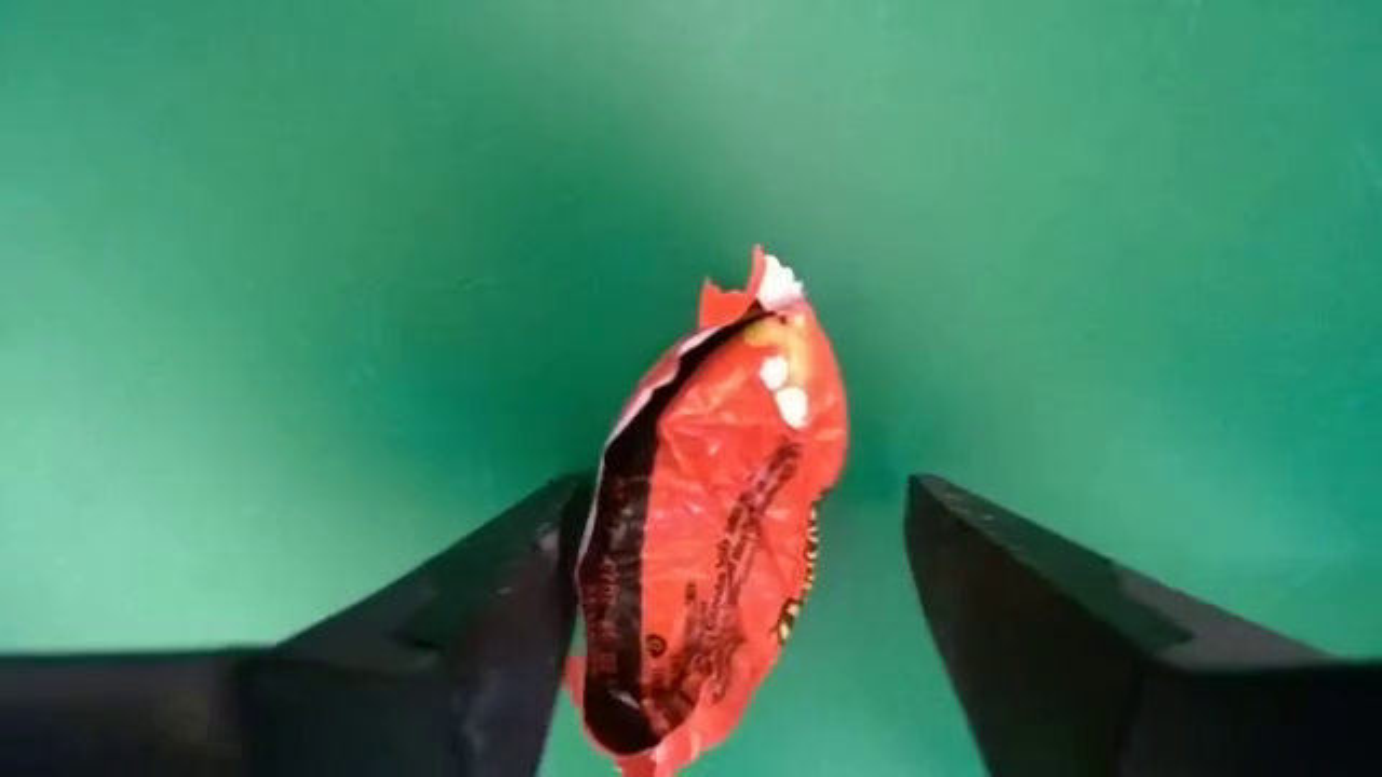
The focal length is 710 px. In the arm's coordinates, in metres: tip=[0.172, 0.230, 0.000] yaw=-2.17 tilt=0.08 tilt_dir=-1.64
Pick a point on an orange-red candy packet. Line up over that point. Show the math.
Orange-red candy packet: pixel (722, 460)
Going straight down, the gripper lands at: (756, 504)
Offset right in the picture ≈ -0.007 m
Offset up in the picture ≈ 0.016 m
Picture right, in the arm's axes = (cos(yaw), sin(yaw)) = (cos(-2.17), sin(-2.17)) = (-0.564, -0.826)
Picture up, in the arm's axes = (-sin(yaw), cos(yaw)) = (0.826, -0.564)
Move = offset right * picture right + offset up * picture up = -0.007 * (-0.564, -0.826) + 0.016 * (0.826, -0.564) = (0.017, -0.003) m
Goal = tip + move = (0.172, 0.230) + (0.017, -0.003) = (0.189, 0.227) m
Distance to move = sqrt(0.017^2 + (-0.003)^2) = 0.017 m
Lined up before the move (within 0.02 m)? 0.017 < 0.02, so yes
